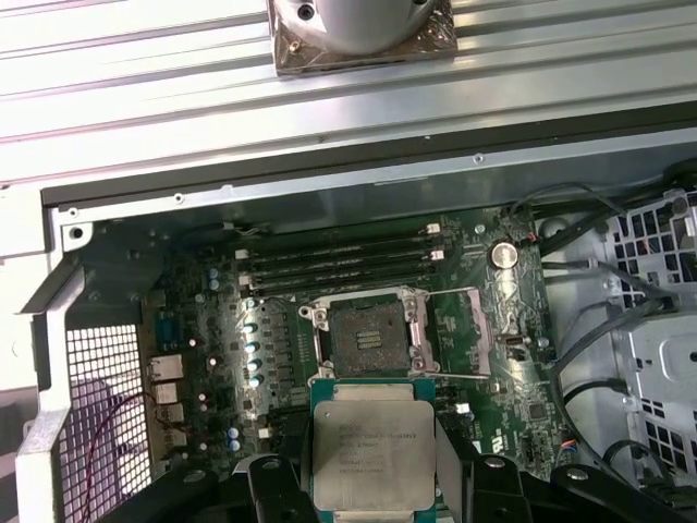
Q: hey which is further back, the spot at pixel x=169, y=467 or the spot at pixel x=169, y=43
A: the spot at pixel x=169, y=43
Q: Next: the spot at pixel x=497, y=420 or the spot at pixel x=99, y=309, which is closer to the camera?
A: the spot at pixel x=99, y=309
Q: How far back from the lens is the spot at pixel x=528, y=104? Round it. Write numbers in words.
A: fourteen inches
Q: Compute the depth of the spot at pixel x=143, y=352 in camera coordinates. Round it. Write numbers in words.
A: twelve inches
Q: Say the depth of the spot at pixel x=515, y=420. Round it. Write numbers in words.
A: thirteen inches
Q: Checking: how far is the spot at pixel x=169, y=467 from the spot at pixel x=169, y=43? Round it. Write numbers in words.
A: fourteen inches
